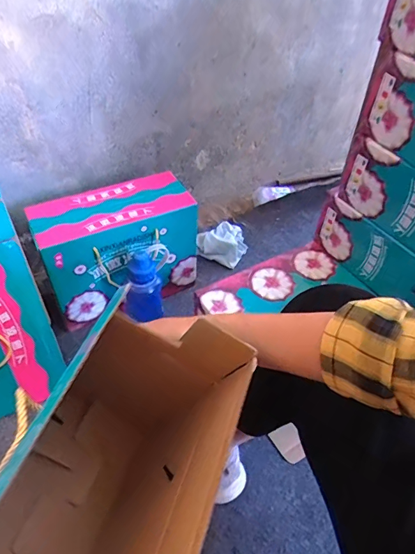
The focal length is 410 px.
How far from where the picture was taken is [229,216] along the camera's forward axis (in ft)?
4.216

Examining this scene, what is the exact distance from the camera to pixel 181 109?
1016mm

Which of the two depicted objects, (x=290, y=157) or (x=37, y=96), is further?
(x=290, y=157)

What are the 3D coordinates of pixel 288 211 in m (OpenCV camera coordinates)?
(0.258, -0.209, 1.308)

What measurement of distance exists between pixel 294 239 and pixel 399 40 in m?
0.632

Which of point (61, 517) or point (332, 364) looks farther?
point (61, 517)

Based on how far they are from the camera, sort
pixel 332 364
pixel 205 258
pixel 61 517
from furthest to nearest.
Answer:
pixel 205 258 > pixel 61 517 > pixel 332 364

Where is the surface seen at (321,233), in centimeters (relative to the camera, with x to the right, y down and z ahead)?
(27.2, -10.3, 97.7)

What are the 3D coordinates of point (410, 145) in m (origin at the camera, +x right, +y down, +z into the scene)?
(0.346, -0.224, 0.698)

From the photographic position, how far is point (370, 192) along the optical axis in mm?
805

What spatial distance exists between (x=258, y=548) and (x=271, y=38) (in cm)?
111.0

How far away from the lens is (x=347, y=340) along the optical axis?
1.139 ft

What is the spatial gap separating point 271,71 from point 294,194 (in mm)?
371

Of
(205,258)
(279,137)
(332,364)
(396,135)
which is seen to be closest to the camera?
(332,364)

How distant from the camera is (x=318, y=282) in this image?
3.005ft

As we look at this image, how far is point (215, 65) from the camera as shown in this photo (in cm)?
98.5

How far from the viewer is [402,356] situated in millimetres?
318

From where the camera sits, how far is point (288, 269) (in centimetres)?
94.8

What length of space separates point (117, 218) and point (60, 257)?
0.140m

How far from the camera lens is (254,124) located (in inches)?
47.42

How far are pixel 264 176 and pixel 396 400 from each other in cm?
112.2

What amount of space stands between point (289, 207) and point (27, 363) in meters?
0.891

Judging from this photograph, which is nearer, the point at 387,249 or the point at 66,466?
the point at 66,466
